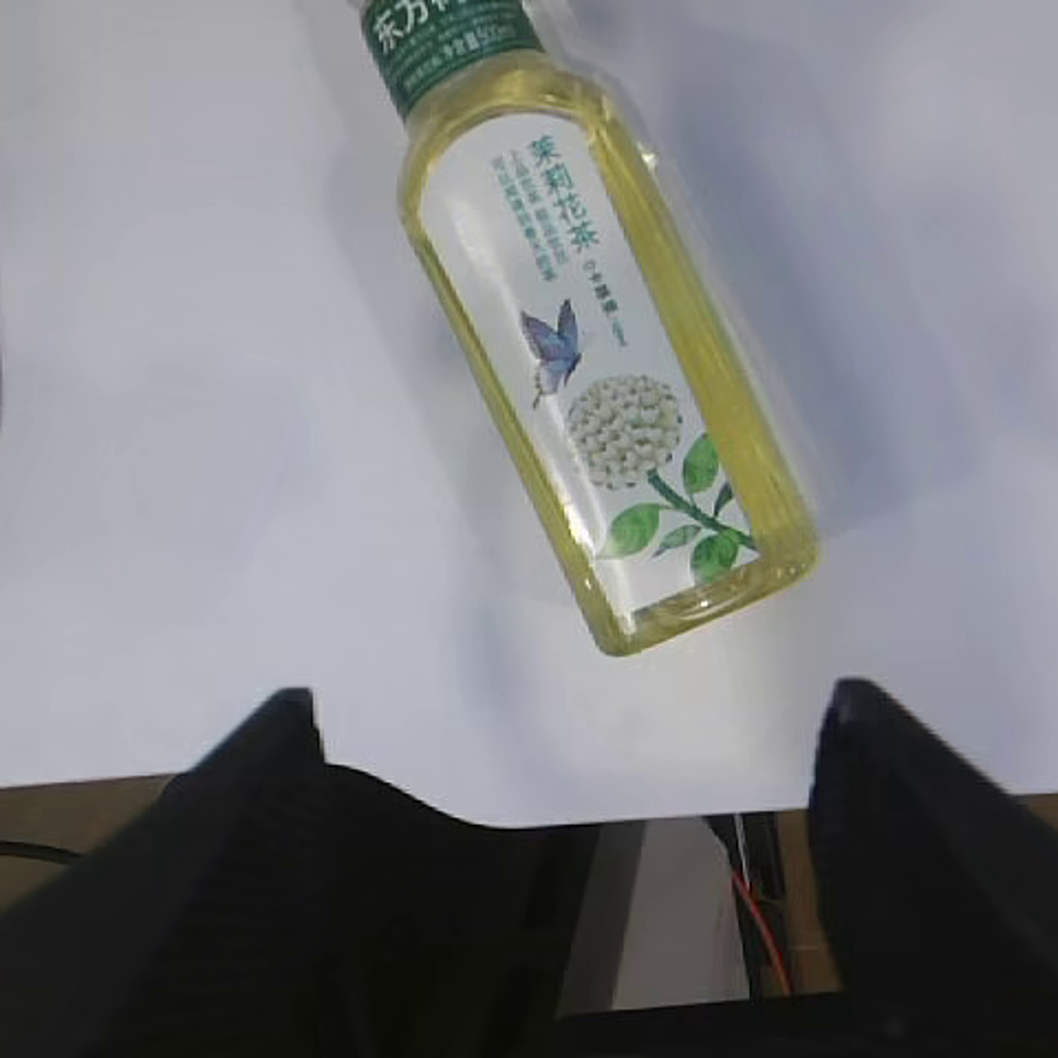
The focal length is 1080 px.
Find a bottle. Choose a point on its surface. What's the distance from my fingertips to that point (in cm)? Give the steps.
Where the fingertips would meet: at (564, 714), depth ≈ 12.1 cm
Bottle: at (587, 320), depth ≈ 24.5 cm
Ahead = object depth − fingertip depth = 24.5 − 12.1 = 12.4 cm
Right of the fingertips ≈ 0.4 cm
Down from the fingertips ≈ -6.3 cm
Straight-line distance = √(ahead² + right² + down²) = √(12.4² + 0.4² + (-6.3)²) = 13.9 cm
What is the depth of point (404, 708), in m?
0.321
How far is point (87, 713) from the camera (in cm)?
33.8
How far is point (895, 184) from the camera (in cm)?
29.3
